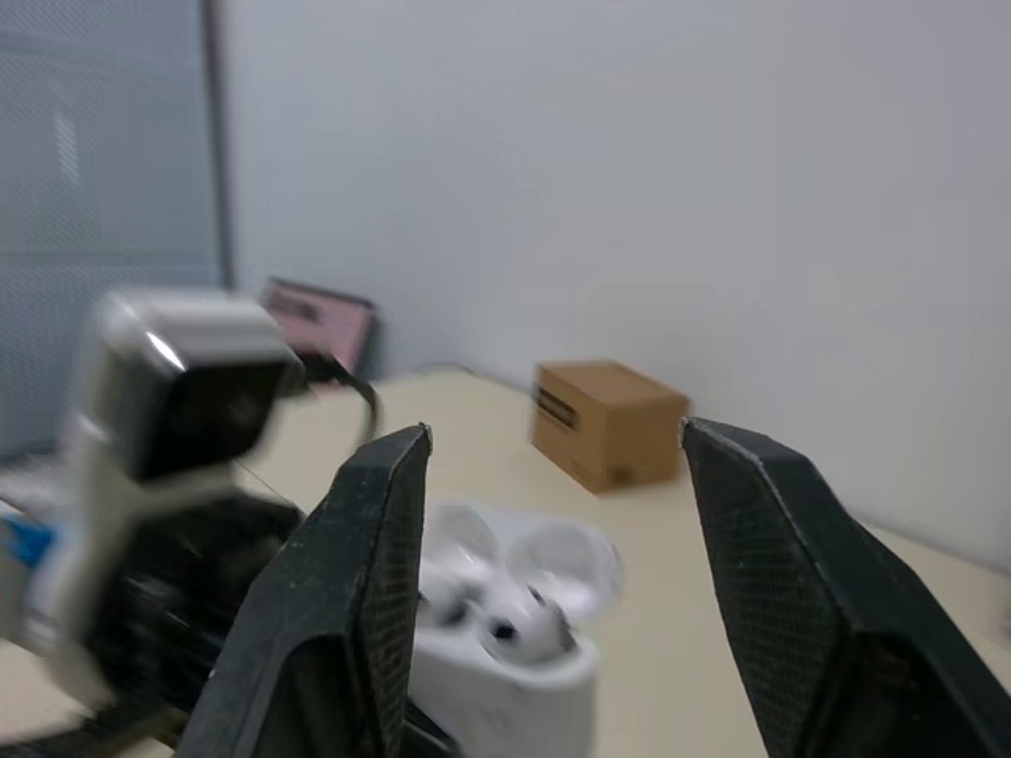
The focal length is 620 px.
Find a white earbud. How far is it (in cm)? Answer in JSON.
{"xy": [525, 632], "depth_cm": 12.5}
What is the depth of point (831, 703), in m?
0.06
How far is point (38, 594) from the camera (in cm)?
17.3
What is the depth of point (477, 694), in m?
0.13
